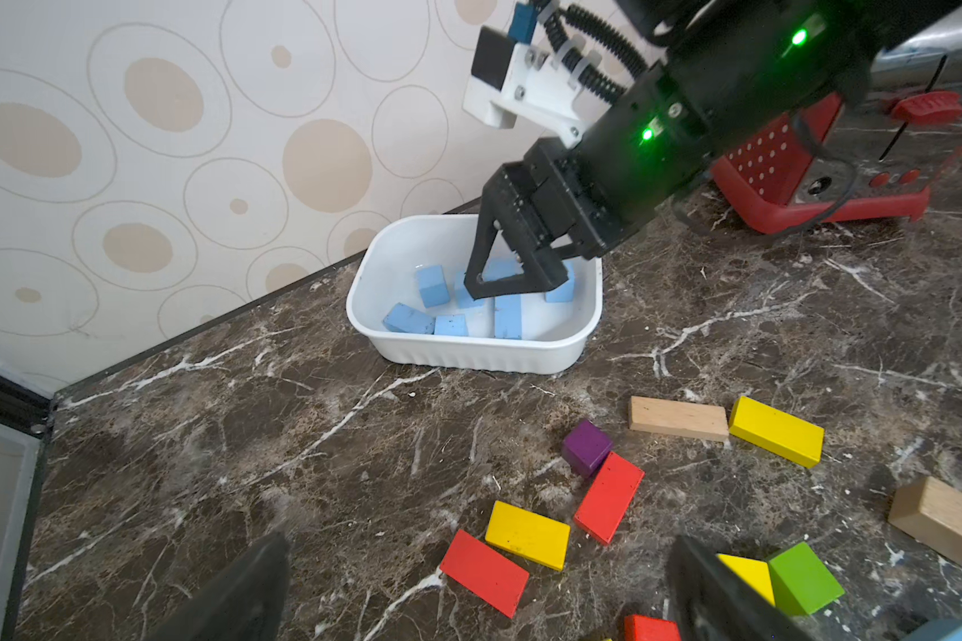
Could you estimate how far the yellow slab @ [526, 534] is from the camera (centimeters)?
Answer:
About 28.7cm.
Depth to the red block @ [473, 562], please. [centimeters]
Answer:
About 28.0cm.
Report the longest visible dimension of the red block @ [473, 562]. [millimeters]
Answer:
About 59mm.
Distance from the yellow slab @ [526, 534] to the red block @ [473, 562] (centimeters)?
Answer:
About 4.3cm.
